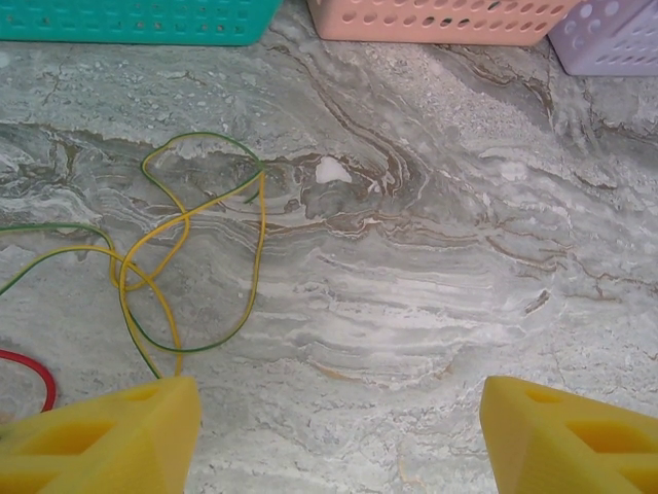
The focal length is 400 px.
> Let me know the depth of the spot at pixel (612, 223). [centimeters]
28.7
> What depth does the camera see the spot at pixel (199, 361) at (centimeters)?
18.1
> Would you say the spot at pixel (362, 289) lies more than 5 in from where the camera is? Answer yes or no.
yes
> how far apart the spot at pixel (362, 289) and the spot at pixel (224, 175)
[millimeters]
95
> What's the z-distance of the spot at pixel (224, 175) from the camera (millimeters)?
215
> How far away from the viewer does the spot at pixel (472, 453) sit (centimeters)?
20.1
